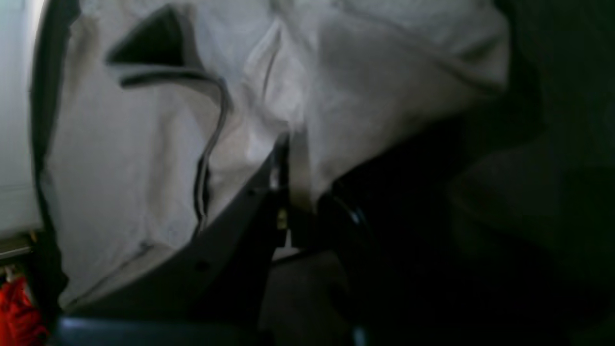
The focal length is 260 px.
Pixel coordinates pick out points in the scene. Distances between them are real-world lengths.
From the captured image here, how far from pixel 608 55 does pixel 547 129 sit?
2.4 cm

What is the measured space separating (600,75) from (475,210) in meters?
0.052

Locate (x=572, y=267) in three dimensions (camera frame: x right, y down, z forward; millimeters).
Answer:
(82, 29, 80)

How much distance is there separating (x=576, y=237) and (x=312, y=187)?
84mm

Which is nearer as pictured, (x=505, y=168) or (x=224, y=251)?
(x=224, y=251)

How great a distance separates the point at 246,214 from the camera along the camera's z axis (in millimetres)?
75

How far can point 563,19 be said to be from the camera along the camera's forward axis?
0.078 m

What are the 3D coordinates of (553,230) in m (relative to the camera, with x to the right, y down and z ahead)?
(0.078, 0.018, 0.083)

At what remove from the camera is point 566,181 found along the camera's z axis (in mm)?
80

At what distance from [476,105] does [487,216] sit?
3.9cm

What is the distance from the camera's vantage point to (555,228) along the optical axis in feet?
0.270

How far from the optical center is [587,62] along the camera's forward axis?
76mm

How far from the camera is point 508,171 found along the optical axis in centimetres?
8.8

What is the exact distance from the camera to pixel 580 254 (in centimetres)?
7.9

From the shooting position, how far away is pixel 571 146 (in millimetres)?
79

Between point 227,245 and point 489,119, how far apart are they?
93mm

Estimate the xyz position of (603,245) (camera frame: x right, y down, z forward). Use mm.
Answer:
(88, 21, 76)

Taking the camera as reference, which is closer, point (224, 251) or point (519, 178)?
point (224, 251)

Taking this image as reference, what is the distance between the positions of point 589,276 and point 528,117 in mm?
52

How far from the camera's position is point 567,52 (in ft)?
0.257
